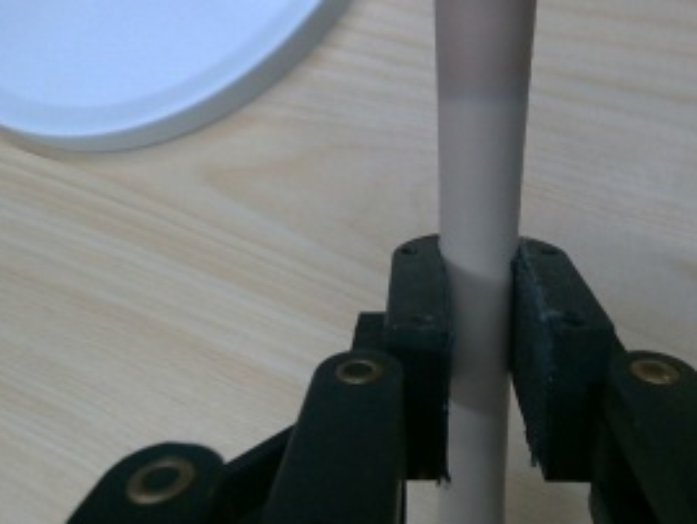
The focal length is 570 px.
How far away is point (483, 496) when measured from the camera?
9.6 centimetres

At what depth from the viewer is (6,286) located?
0.227 m

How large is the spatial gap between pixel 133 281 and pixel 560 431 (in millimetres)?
170

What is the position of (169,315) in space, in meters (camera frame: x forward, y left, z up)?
(0.200, 0.059, -0.018)

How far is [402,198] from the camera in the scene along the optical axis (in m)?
0.180

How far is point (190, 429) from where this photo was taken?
18.9cm

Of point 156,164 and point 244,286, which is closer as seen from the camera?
point 244,286

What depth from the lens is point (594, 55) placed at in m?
0.168

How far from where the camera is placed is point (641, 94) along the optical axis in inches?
6.32

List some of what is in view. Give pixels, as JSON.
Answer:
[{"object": "spatula handle", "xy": [480, 133]}]

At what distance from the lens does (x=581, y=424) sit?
0.239 feet

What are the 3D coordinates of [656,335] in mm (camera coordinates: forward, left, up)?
(146, -85, -21)

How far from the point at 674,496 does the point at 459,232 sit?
4.7 centimetres

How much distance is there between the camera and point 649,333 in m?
0.147

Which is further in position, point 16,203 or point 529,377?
point 16,203

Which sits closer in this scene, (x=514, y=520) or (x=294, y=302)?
(x=514, y=520)

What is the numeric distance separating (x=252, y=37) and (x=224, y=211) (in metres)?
0.061

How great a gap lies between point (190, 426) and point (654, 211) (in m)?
0.158
